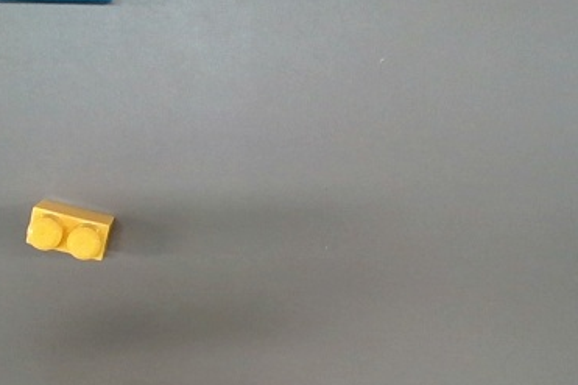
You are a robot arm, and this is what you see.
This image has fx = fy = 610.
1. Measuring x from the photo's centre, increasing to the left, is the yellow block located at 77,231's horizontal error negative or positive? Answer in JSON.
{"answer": "positive"}
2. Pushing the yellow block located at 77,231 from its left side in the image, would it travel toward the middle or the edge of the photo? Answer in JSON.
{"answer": "the middle"}
